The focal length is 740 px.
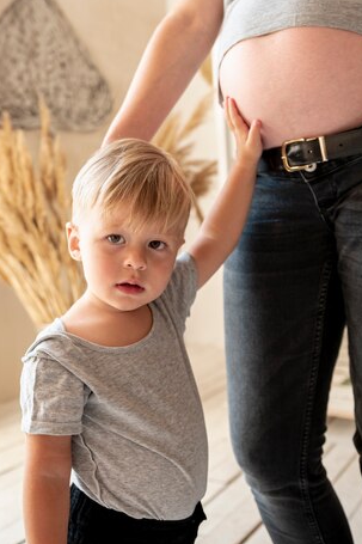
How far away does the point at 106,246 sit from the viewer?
0.92 m

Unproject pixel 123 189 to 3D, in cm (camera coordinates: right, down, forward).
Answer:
(-7, -10, 90)

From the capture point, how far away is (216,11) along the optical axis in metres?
1.19

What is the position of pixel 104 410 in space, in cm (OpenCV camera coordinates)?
(-10, 17, 94)

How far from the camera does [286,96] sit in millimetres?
1026

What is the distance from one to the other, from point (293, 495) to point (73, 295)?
139cm

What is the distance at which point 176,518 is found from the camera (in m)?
1.01

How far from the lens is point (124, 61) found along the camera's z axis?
10.8 ft

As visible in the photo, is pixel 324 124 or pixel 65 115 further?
pixel 65 115

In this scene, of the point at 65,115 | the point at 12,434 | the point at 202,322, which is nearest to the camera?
the point at 12,434

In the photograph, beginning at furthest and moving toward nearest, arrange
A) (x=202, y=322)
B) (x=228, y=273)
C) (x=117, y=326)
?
(x=202, y=322), (x=228, y=273), (x=117, y=326)

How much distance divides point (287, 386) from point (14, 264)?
143cm

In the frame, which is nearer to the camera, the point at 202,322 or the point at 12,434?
the point at 12,434

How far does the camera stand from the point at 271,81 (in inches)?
40.7

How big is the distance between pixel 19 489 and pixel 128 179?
1.44m

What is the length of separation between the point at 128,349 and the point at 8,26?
210 cm

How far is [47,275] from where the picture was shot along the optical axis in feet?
7.61

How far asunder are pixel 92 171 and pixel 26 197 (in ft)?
4.45

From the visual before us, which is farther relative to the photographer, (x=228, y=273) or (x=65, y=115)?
(x=65, y=115)

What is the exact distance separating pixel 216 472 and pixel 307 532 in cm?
105

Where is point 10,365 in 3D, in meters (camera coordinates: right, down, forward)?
(-0.65, 0.35, 2.82)

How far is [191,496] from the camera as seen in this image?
1017 mm

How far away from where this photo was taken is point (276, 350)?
1.11m
